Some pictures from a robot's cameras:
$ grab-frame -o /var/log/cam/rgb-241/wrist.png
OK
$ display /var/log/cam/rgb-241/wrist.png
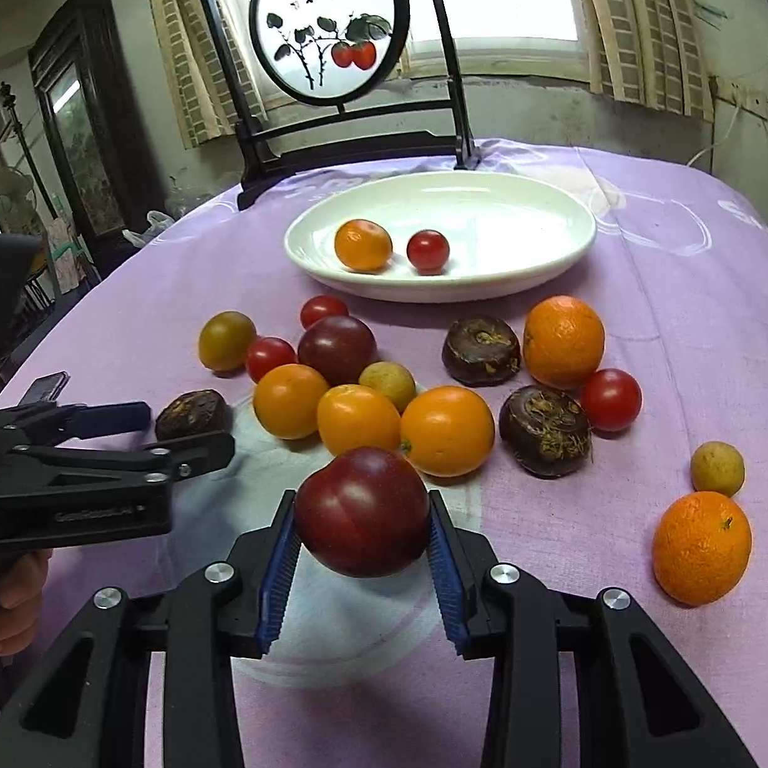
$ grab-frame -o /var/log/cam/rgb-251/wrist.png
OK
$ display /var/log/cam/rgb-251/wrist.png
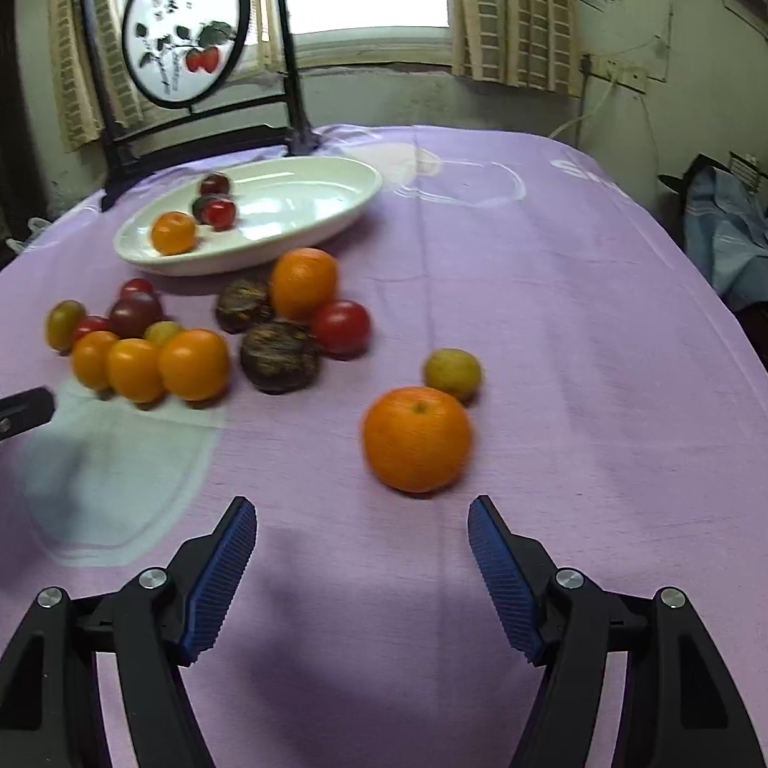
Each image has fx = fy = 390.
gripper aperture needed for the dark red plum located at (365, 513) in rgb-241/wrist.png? approx. 1.5 in
